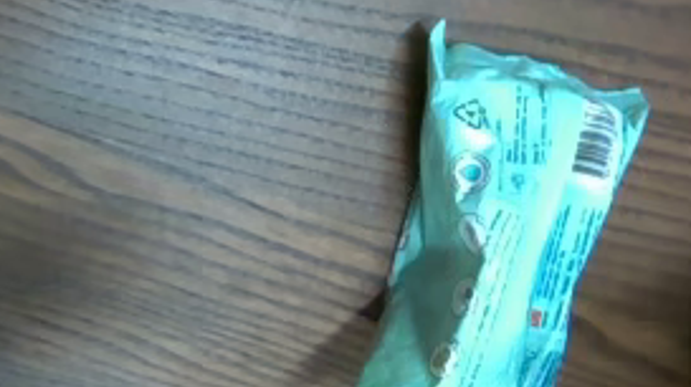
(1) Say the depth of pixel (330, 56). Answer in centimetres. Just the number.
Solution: 25.8
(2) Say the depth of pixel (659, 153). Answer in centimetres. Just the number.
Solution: 31.1
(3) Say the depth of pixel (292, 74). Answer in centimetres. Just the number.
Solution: 25.4
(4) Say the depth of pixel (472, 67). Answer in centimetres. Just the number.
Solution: 26.4
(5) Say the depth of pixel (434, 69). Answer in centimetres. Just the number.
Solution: 26.1
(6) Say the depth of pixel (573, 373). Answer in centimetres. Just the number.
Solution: 31.3
